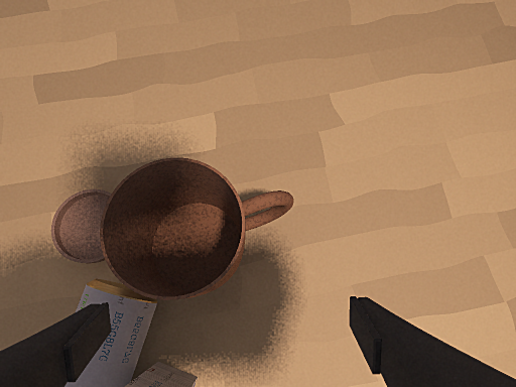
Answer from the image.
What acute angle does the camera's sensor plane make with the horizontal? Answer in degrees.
16 deg
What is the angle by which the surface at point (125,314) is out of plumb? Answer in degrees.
57 deg
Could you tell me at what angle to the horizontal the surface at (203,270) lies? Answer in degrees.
0 deg
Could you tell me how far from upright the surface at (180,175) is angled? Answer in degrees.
1 deg
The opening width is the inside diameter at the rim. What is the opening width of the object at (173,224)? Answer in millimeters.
81 millimeters
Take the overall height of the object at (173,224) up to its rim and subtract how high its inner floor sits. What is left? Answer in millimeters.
97 millimeters
